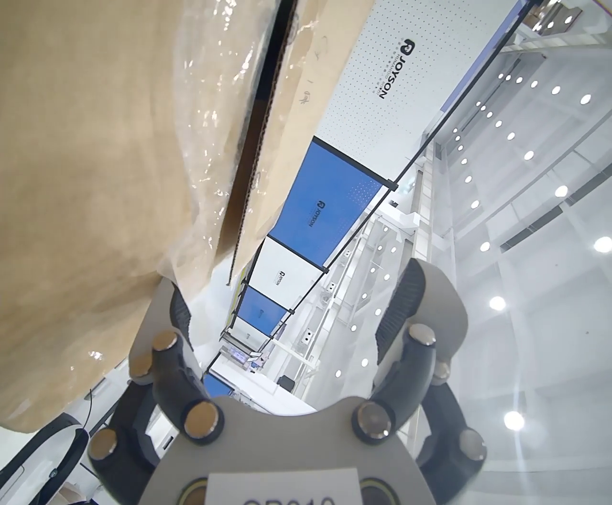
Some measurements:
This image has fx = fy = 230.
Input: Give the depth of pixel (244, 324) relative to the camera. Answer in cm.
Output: approx. 538.2 cm
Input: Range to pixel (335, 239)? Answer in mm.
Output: approx. 2957 mm
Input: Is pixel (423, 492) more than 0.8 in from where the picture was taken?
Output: yes
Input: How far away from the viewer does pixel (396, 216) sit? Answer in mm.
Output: approx. 6319 mm
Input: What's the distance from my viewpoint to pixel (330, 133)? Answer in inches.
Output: approx. 84.5 in
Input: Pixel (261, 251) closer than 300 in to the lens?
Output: yes
